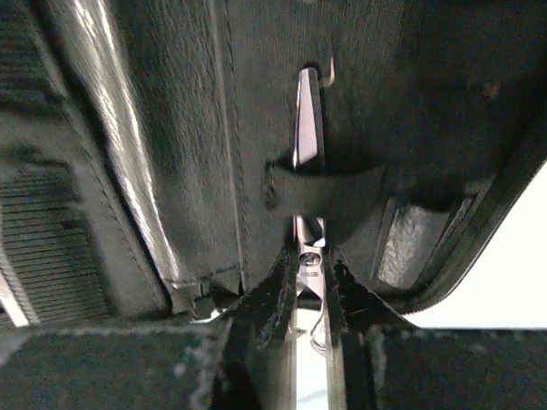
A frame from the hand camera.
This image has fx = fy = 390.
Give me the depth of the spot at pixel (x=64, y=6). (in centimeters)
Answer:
8.2 cm or so.
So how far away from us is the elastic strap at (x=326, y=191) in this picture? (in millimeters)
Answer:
115 mm, roughly.
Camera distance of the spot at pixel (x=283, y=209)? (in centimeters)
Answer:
Looks like 12.5 cm.
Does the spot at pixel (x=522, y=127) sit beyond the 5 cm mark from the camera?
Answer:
yes
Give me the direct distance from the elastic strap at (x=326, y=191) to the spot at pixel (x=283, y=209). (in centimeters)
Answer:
Close to 1.6 cm.
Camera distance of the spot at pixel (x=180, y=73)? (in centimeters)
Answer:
Close to 9.2 cm.
